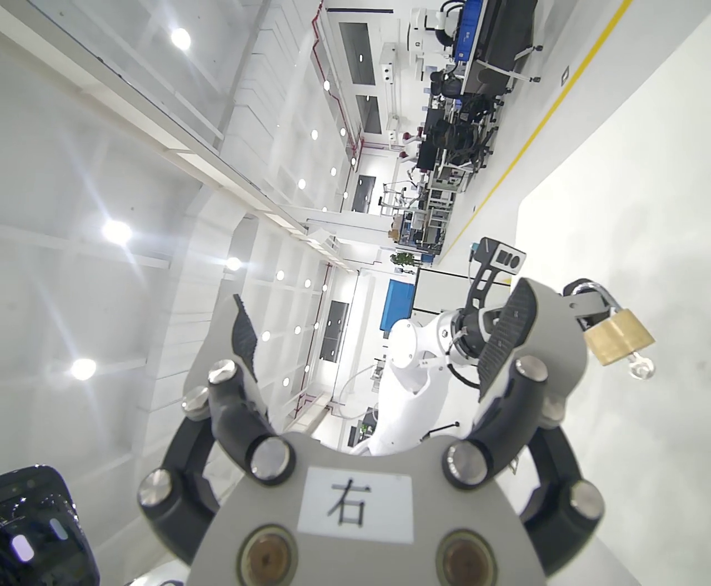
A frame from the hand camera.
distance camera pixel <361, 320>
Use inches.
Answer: Roughly 253.9 in
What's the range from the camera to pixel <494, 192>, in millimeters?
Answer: Roughly 3490 mm
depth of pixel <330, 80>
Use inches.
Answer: Roughly 211.2 in
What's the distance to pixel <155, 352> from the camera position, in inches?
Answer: Roughly 120.4 in
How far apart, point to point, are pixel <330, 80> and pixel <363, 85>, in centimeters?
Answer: Roughly 80.0 cm
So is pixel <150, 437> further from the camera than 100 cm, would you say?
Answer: Yes
